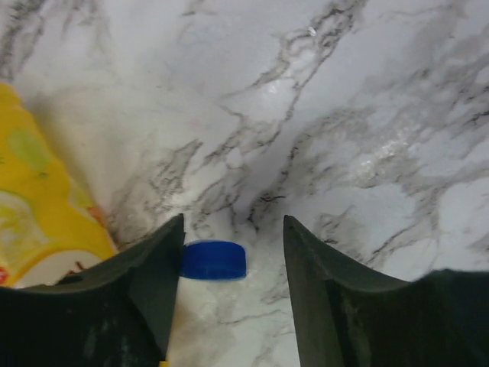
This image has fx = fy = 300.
From the wrist camera view, how far is the blue cap at (209,259) from the fingertips? Give it in cm.

2.1 centimeters

